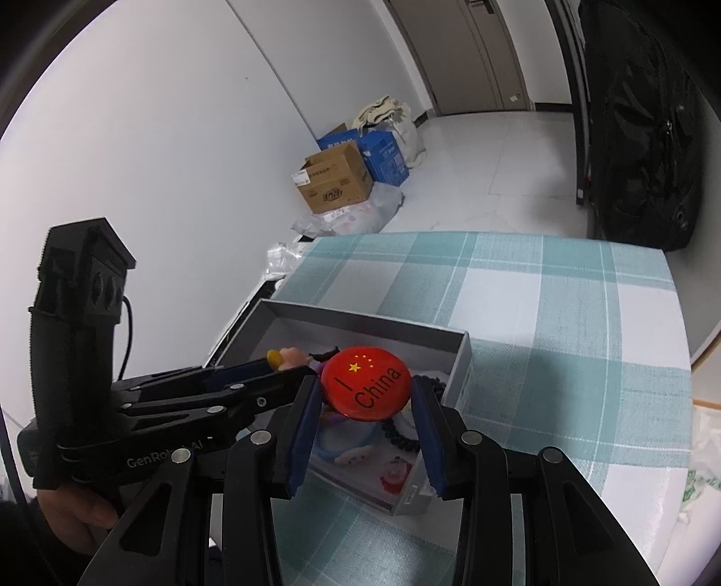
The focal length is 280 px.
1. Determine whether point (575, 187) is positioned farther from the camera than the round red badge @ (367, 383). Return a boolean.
True
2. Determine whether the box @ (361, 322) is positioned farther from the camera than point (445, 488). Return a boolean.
True
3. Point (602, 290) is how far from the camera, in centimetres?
16.7 centimetres.
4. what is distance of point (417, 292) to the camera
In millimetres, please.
253 millimetres.
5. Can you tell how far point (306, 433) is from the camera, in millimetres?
86 millimetres.
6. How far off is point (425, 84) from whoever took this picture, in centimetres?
171.8 centimetres.
